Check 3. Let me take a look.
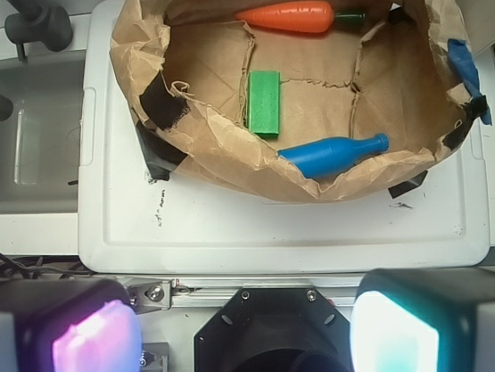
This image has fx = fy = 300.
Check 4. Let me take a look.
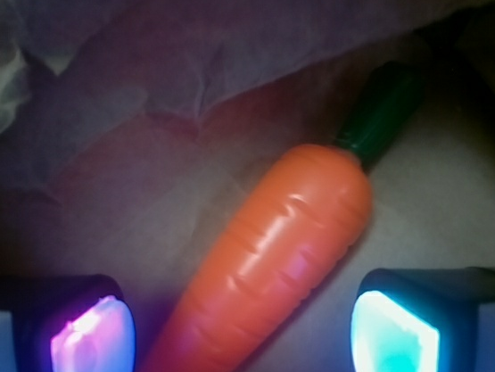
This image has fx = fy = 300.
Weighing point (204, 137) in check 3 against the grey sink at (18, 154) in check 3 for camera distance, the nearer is point (204, 137) in check 3.
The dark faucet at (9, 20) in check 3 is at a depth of 0.281 m.
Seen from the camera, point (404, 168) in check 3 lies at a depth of 0.188 m.
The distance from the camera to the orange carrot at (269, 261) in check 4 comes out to 0.073 m.
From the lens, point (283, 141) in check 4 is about 0.093 m away.
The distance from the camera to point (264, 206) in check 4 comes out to 0.077 m.
